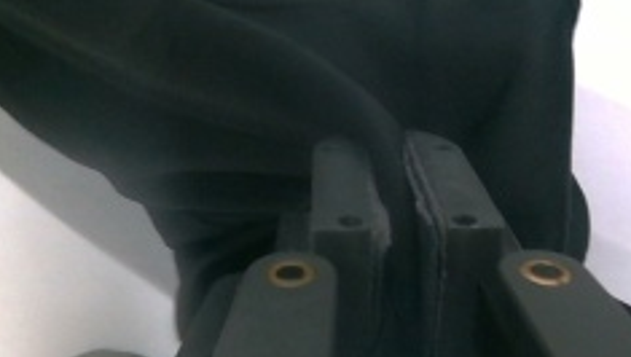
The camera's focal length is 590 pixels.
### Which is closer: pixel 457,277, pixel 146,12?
The closer one is pixel 457,277.

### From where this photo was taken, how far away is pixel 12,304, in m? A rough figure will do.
I'd say 0.18 metres.

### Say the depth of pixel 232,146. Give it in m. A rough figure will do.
It's roughly 0.16 metres from the lens.

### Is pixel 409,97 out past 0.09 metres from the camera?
Yes

